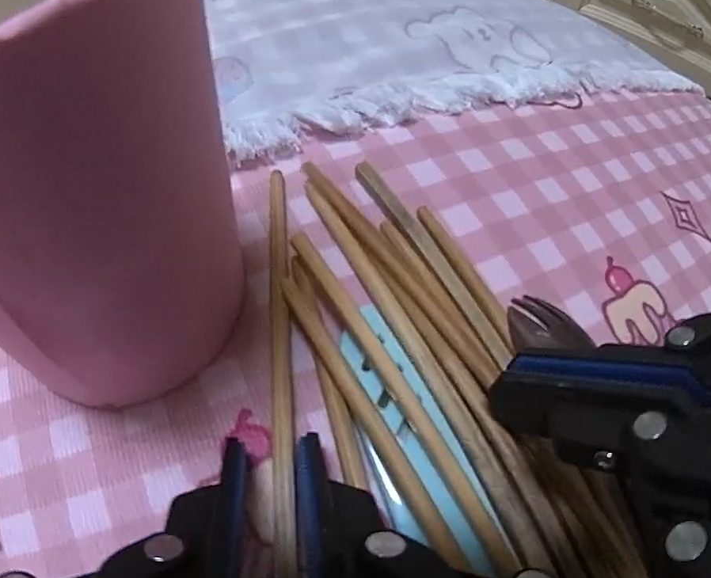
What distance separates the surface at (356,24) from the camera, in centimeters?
Maybe 23.6 centimeters.
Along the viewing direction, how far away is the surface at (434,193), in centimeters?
Looks like 17.7 centimeters.
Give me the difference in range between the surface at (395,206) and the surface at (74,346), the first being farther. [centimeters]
Approximately 7.9 centimeters.
